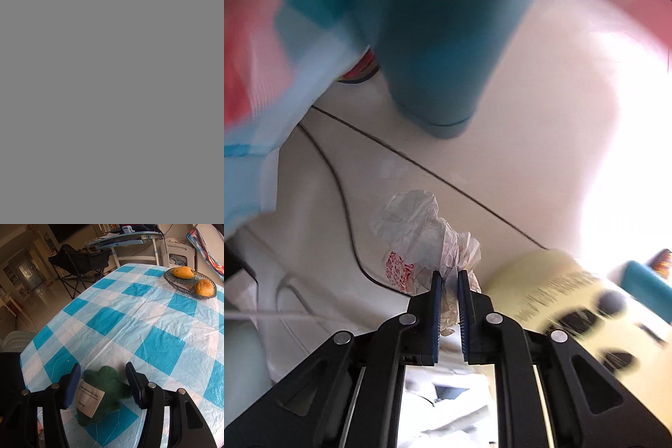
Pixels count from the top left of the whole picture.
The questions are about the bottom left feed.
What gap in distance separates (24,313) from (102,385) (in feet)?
9.610

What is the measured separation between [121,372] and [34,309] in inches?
95.65

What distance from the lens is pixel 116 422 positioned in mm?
85

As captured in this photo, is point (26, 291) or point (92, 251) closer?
point (92, 251)

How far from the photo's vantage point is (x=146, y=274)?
0.834ft

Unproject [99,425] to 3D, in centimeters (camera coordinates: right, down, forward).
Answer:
(-1.1, 9.8, 8.5)

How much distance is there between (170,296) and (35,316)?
2.019 m

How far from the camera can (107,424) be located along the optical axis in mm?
84

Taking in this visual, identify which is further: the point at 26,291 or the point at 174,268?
the point at 26,291

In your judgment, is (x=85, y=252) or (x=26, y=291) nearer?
(x=85, y=252)

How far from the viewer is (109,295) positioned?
0.230 metres

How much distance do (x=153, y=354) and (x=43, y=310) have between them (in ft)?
6.244

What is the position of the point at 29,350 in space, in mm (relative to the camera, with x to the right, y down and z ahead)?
(-193, 34, 193)

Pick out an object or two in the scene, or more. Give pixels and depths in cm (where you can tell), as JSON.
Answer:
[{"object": "glass bowl", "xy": [168, 278]}, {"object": "blue-and-white checked tablecloth", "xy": [155, 327], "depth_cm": 14.7}, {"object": "folding chair", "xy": [79, 265], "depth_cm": 74.8}, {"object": "white label", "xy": [103, 394], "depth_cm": 8.6}]

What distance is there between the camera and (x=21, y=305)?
7.802 feet

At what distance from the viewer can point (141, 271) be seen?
0.905 feet

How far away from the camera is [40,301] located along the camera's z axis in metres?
1.937

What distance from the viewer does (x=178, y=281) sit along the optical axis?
201mm
